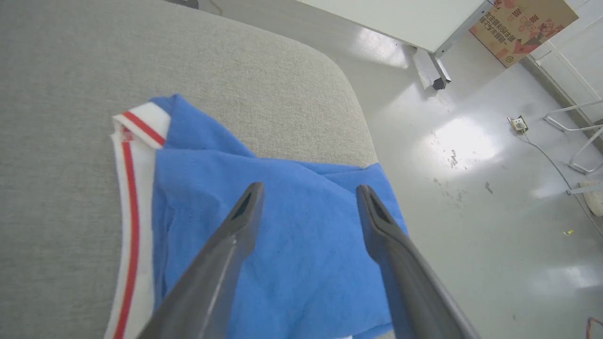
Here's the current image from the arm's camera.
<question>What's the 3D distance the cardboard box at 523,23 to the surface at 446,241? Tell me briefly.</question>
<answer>Around 75.9 inches.</answer>
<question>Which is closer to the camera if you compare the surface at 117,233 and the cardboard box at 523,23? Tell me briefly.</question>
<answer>The surface at 117,233 is closest.</answer>
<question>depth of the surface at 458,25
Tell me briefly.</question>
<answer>The camera is 41.0 inches from the surface at 458,25.</answer>
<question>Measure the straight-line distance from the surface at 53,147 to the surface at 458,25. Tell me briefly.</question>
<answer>Just about 55.4 inches.</answer>
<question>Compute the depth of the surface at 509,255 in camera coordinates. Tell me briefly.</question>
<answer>34.9 inches or so.</answer>
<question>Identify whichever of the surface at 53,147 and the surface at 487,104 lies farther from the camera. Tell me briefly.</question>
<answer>It's the surface at 487,104.</answer>
